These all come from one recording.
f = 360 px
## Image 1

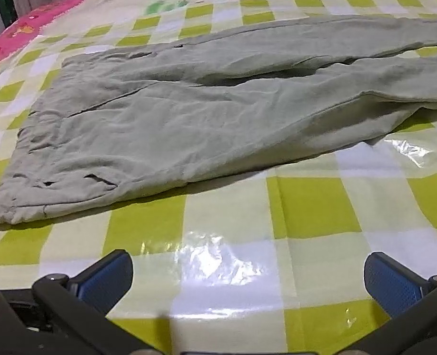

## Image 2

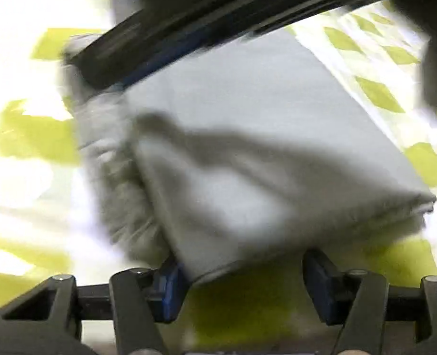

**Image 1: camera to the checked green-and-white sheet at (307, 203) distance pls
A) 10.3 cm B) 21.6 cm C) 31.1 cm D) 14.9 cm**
B) 21.6 cm

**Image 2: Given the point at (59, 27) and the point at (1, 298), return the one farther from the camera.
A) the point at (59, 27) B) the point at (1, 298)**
A) the point at (59, 27)

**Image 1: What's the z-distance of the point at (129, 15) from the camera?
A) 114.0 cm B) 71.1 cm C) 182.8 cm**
B) 71.1 cm

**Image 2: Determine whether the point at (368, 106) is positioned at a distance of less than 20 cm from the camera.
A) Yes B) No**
B) No

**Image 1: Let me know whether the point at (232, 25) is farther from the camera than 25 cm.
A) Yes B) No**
A) Yes

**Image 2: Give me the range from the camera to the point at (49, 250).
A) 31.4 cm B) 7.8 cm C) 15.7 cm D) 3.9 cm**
C) 15.7 cm

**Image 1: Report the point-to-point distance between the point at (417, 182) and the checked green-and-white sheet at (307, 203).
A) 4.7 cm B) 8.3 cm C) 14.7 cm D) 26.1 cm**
B) 8.3 cm

